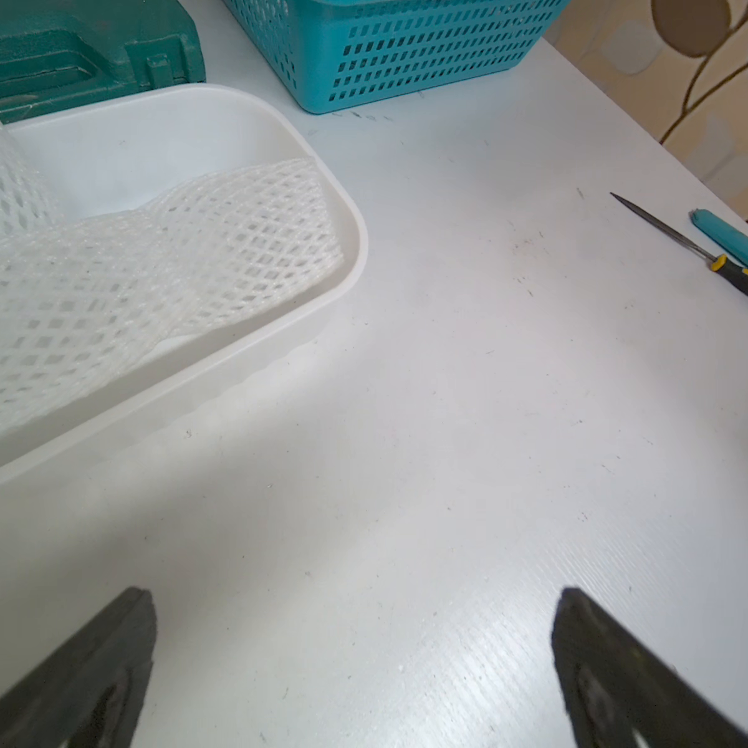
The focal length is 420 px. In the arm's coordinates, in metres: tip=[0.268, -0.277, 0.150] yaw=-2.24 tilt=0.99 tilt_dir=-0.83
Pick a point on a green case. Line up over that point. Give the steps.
Green case: pixel (30, 55)
Spot straight below the gripper: (291, 613)
Gap right in the image ≈ -0.194 m
Gap up in the image ≈ 0.294 m
Image right, in the arm's axes = (cos(yaw), sin(yaw)) = (cos(-2.24), sin(-2.24)) = (-0.620, -0.784)
Image up, in the arm's axes = (-sin(yaw), cos(yaw)) = (0.784, -0.620)
Move = gap right · image right + gap up · image up = -0.194 · (-0.620, -0.784) + 0.294 · (0.784, -0.620) = (0.351, -0.030) m
Goal = tip + move = (0.268, -0.277) + (0.351, -0.030) = (0.619, -0.307) m
Length of the move = √(0.351² + (-0.030)²) = 0.352 m
Already lined up (within 0.02 m)? 0.352 ≥ 0.02, so no
